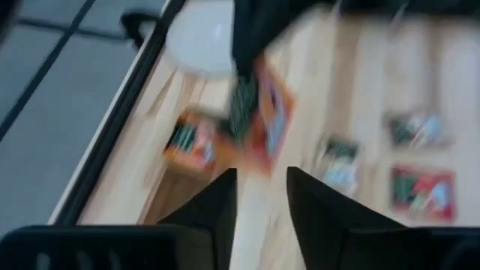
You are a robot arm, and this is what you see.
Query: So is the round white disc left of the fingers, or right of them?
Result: Left
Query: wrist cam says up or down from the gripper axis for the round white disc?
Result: Up
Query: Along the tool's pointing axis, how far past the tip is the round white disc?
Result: 40 centimetres
